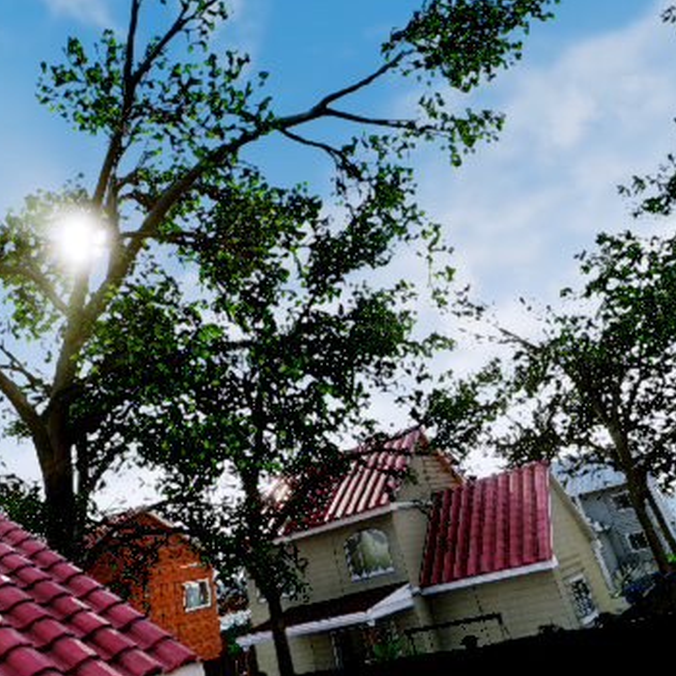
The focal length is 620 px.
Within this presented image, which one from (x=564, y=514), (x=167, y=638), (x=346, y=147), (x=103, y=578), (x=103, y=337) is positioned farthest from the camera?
(x=103, y=578)

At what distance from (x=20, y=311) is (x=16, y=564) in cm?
1809

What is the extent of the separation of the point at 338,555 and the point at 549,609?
26.5 ft

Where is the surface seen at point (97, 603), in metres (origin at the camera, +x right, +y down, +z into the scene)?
(-3.33, 3.55, 9.03)

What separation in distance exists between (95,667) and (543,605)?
19407mm

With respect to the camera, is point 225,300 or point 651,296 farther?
point 225,300

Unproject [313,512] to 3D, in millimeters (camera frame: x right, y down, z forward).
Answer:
(-1112, 7236, 28054)

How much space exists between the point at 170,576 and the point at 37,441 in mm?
20691

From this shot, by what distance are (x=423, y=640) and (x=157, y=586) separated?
1674 centimetres

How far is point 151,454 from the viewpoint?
20851 millimetres

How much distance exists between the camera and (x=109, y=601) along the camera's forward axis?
9.03 m

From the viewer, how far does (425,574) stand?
2557cm

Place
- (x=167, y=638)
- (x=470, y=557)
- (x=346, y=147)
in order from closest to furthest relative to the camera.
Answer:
(x=167, y=638) < (x=346, y=147) < (x=470, y=557)

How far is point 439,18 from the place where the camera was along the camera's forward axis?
1923 centimetres

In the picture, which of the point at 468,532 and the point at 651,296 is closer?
the point at 651,296

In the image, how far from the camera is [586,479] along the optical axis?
2269 inches

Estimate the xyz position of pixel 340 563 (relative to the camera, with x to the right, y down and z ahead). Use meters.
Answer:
(0.04, 8.81, 26.76)

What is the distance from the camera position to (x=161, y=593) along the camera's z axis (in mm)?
35076

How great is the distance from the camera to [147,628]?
28.2 ft

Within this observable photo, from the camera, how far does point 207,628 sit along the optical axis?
36.9 meters

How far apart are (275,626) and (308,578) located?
836 centimetres

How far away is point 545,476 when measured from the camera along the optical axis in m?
26.2

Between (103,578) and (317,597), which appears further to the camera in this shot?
(103,578)
